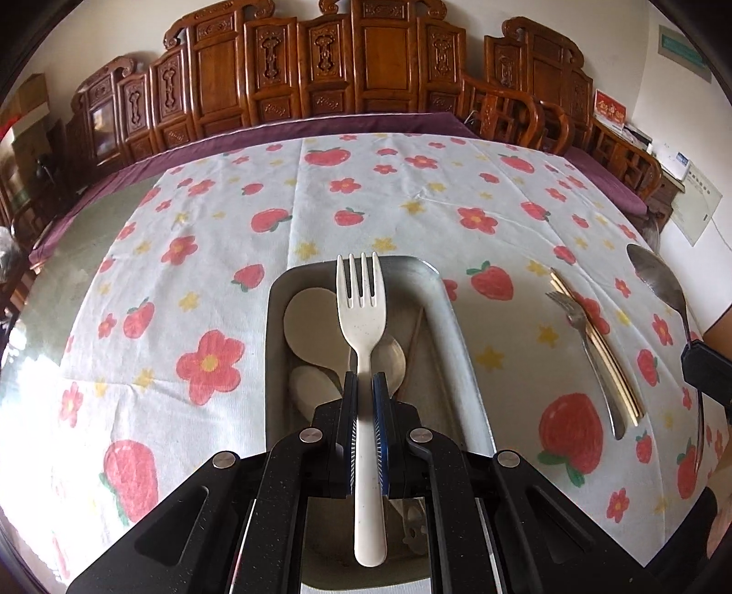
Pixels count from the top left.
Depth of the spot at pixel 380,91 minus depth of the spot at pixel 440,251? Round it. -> Roughly 60 centimeters.
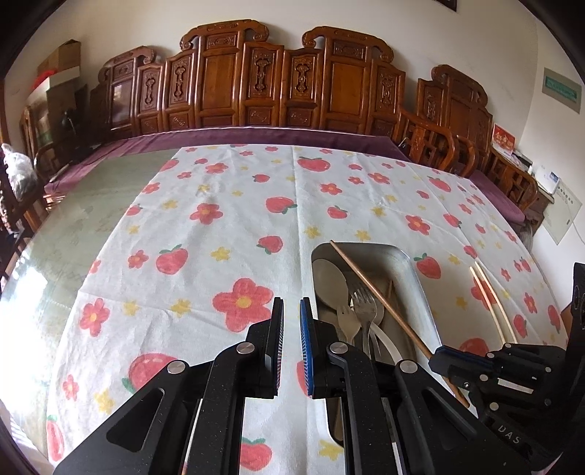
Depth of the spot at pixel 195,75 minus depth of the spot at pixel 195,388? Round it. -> Roughly 83 centimeters.
